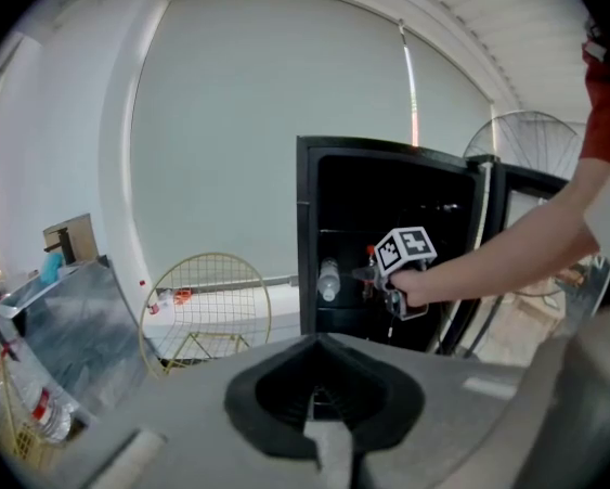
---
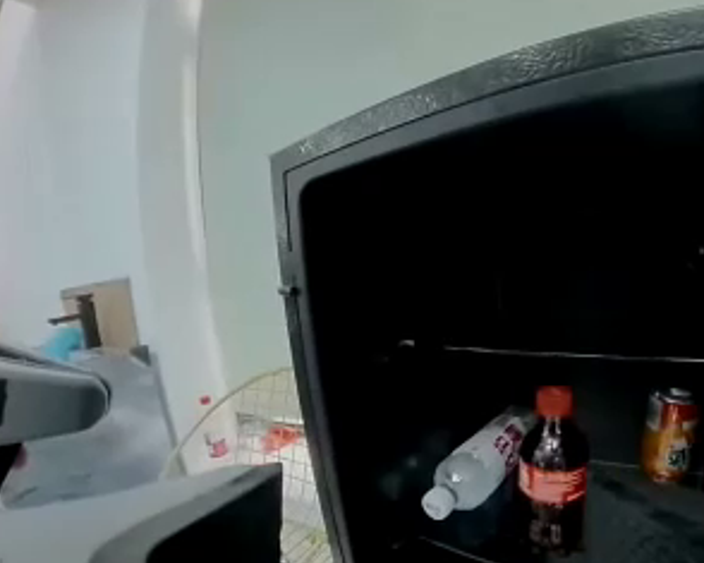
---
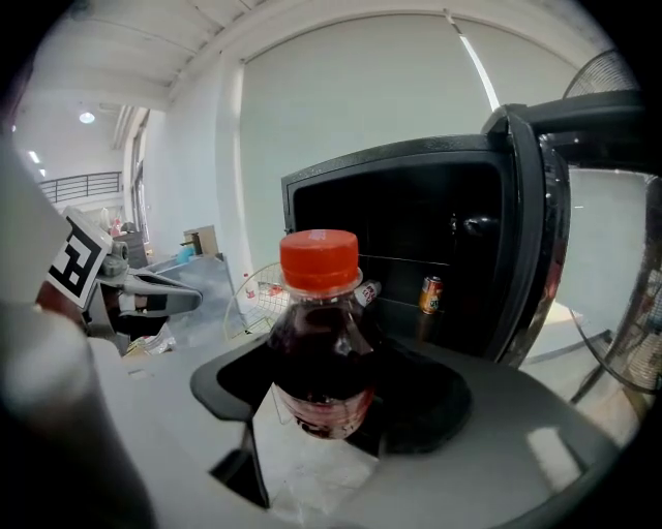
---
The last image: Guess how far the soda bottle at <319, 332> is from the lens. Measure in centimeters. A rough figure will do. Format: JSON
{"estimate_cm": 8}
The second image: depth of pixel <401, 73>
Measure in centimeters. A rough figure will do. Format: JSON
{"estimate_cm": 78}
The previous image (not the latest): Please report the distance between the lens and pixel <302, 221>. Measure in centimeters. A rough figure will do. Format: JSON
{"estimate_cm": 27}
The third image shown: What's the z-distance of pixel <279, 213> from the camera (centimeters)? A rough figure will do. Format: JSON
{"estimate_cm": 96}
